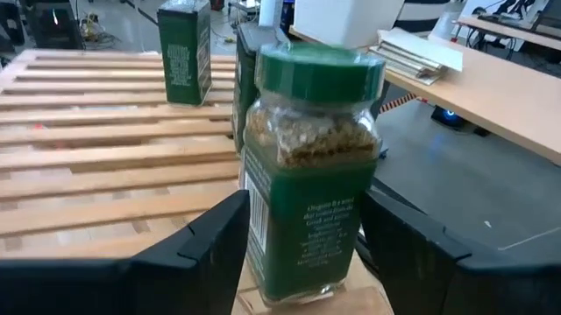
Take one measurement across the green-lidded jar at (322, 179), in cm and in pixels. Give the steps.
Actual size ≈ 4.7 cm
Edges: (243, 166), (368, 187)
Size in pixels = √((368 − 243)² + (187 − 166)²) = 127 px
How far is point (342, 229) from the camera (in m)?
0.103
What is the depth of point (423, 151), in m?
2.136
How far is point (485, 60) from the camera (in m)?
1.229
